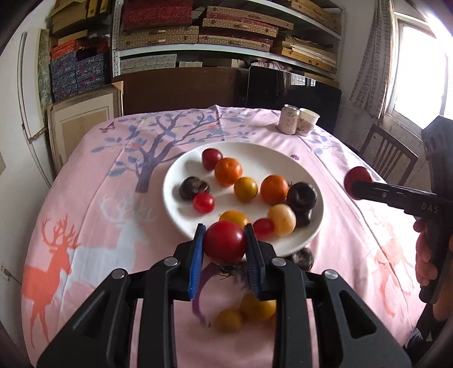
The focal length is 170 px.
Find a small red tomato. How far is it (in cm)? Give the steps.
Position in the image: (211, 156)
Edge pixels: (203, 167), (216, 149)
Apparent span = sqrt((216 - 203)^2 + (167 - 149)^2) = 22 px
Real span ≈ 3.9 cm
Depth = focal length * real span / apparent span = 170 * 3.9 / 22 = 30.1 cm
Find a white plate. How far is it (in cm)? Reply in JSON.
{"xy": [260, 161], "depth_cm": 35.2}
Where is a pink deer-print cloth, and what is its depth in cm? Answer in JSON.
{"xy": [102, 219], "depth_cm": 21.7}
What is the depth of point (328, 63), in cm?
107.8
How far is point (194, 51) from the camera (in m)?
0.974
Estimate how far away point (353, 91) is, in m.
1.095
